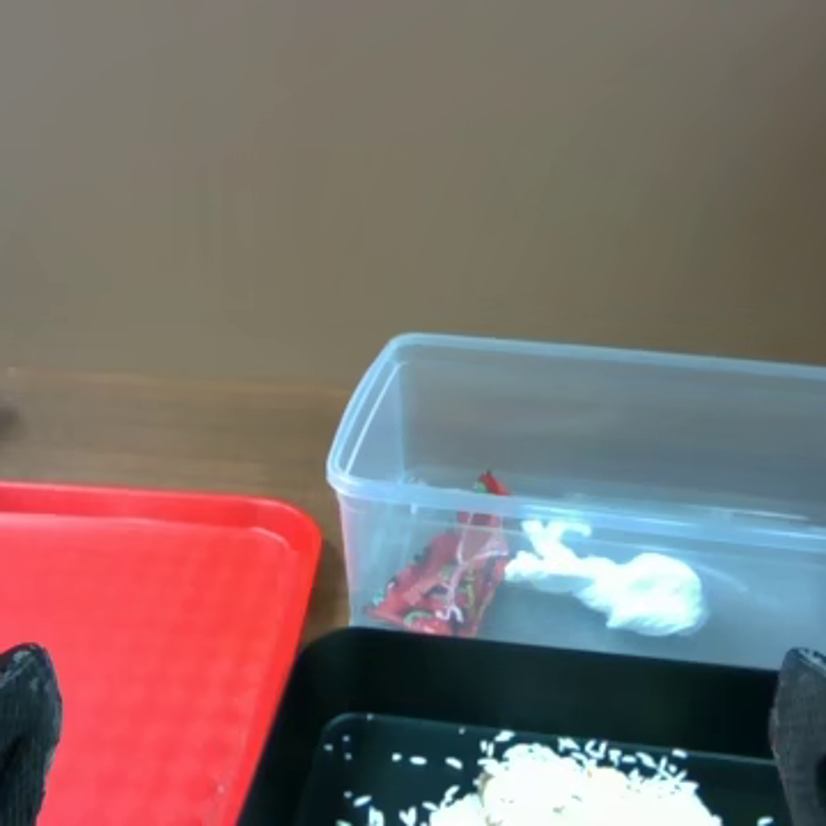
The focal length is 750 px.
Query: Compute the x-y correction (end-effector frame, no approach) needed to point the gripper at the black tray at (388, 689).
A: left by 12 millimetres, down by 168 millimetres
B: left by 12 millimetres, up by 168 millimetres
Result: A
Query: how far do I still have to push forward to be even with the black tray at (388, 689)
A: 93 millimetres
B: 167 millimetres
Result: B
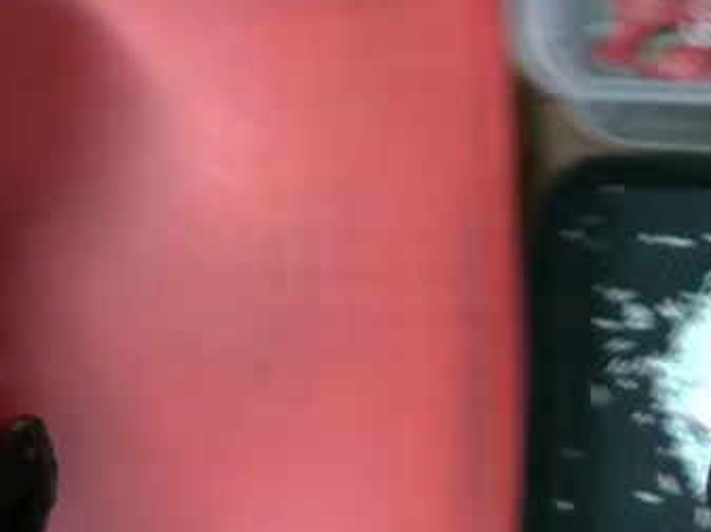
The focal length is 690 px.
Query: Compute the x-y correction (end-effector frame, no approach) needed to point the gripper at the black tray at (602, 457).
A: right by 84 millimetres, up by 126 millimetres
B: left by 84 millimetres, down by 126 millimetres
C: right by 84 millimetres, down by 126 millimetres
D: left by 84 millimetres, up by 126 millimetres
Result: C
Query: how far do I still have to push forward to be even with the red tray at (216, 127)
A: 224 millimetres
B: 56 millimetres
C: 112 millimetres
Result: A
